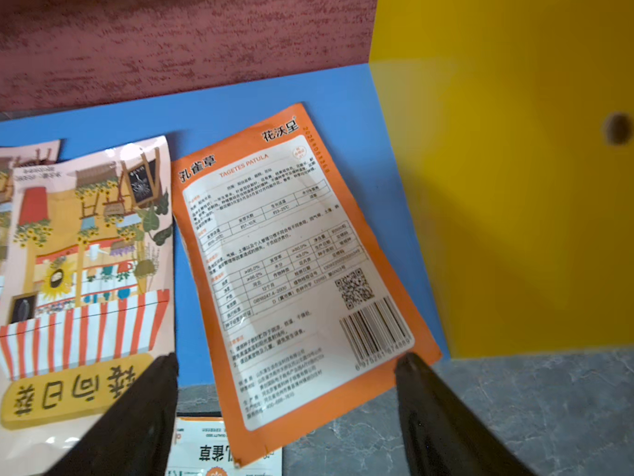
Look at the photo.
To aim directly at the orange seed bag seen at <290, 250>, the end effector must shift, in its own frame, down.
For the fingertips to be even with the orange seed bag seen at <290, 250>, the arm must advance 3.6 inches.
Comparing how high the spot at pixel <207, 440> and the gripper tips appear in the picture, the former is lower.
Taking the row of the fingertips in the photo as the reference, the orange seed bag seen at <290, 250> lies above it.
